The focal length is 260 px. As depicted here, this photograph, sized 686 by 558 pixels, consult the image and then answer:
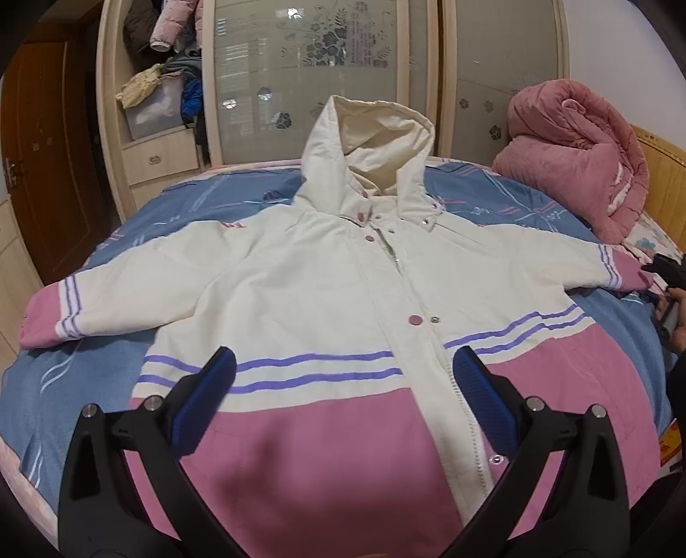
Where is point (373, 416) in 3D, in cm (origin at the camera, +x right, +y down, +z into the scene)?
(2.1, 10.2, 16.8)

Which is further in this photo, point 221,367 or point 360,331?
point 360,331

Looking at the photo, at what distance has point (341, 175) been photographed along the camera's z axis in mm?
422

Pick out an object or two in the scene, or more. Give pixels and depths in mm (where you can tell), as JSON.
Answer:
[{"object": "bed", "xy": [86, 378]}, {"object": "big hooded jacket", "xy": [326, 275], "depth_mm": 328}]

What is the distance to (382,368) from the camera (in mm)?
211

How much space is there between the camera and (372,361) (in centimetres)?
21.7

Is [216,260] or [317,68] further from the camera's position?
[317,68]

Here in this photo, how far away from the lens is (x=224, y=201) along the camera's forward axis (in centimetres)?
55.7

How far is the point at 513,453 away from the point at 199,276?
29.9 centimetres

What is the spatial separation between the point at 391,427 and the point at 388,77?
113.0 centimetres

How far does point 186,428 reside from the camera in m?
0.060

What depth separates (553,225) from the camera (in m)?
0.518

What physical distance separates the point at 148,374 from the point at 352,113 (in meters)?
0.559

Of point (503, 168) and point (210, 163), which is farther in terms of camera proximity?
point (210, 163)

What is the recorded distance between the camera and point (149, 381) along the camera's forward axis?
156 millimetres

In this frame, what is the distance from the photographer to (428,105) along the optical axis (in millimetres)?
939

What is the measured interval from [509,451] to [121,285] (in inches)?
14.50

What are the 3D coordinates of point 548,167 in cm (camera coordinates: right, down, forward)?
(67.8, -35.0, 62.5)
